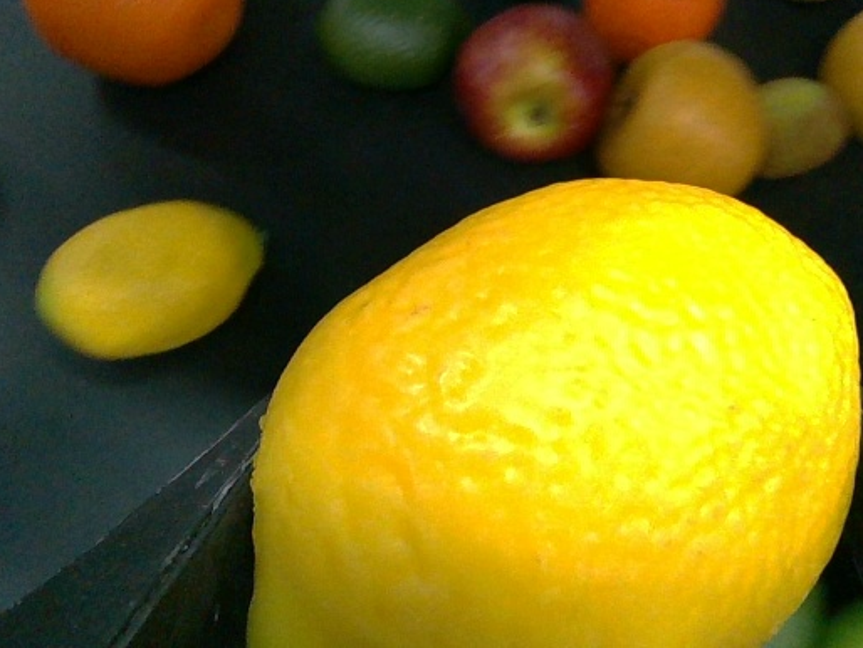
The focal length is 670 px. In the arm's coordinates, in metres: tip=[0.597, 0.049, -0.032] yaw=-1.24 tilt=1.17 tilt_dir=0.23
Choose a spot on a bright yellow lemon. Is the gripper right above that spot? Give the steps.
Bright yellow lemon: pixel (571, 415)
Going straight down, the gripper lands at: (555, 403)
Error right in the image: about -0.010 m (measured in the arm's xy plane; from this camera angle, the point appears right of the landing spot)
Error up in the image: about -0.016 m
Image right, in the arm's axes = (cos(yaw), sin(yaw)) = (cos(-1.24), sin(-1.24)) = (0.325, -0.946)
Image up, in the arm's axes = (-sin(yaw), cos(yaw)) = (0.946, 0.325)
Move = error right * image right + error up * image up = -0.010 * (0.325, -0.946) + (-0.016) * (0.946, 0.325) = (-0.018, 0.004) m
Goal = tip + move = (0.597, 0.049) + (-0.018, 0.004) = (0.579, 0.053) m
Distance to move = sqrt((-0.018)^2 + 0.004^2) = 0.018 m
Lined up (within 0.02 m)? 0.018 < 0.02, so yes
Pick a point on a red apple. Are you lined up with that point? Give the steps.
Red apple: pixel (536, 83)
Going straight down, the gripper lands at: (555, 403)
Error right in the image: about 0.033 m (measured in the arm's xy plane; from this camera angle, the point appears left of the landing spot)
Error up in the image: about 0.214 m
Image right, in the arm's axes = (cos(yaw), sin(yaw)) = (cos(-1.24), sin(-1.24)) = (0.325, -0.946)
Image up, in the arm's axes = (-sin(yaw), cos(yaw)) = (0.946, 0.325)
Move = error right * image right + error up * image up = 0.033 * (0.325, -0.946) + 0.214 * (0.946, 0.325) = (0.213, 0.038) m
Goal = tip + move = (0.597, 0.049) + (0.213, 0.038) = (0.810, 0.087) m
Distance to move = sqrt(0.213^2 + 0.038^2) = 0.216 m
Lined up (within 0.02 m)? 0.216 >= 0.02, so no
